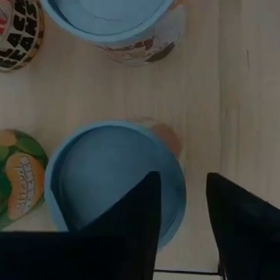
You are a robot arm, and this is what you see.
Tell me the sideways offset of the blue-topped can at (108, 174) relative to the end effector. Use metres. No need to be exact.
Should be 0.04 metres to the left.
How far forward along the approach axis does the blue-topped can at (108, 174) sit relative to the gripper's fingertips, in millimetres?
Estimated 16 millimetres.
